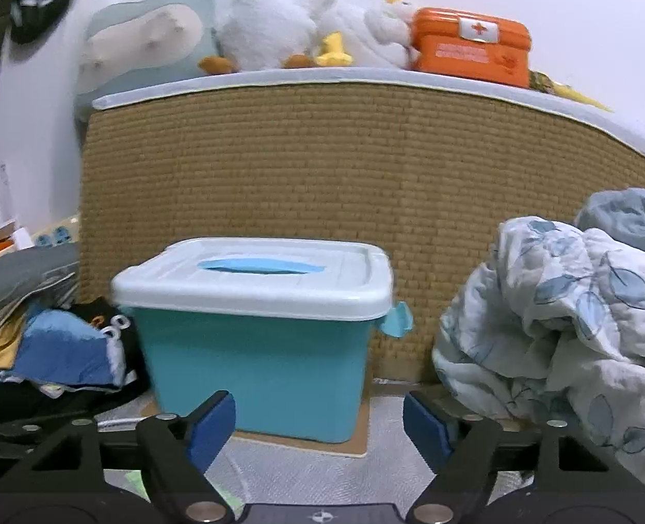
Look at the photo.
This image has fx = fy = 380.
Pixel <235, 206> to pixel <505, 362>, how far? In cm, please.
Straight-line distance, pixel <235, 206> to pixel <505, 362>: 41.0 centimeters.
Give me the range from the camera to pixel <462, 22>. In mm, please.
Pixel <462, 22> lies at roughly 498 millimeters from the camera.
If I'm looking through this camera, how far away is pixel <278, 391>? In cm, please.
The range from the camera to pixel <278, 391> is 34.0 centimeters.
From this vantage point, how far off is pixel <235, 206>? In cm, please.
The camera is separated from pixel <235, 206> by 54.5 centimeters.
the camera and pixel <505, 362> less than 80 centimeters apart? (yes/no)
yes
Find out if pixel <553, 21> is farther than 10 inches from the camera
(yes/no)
yes
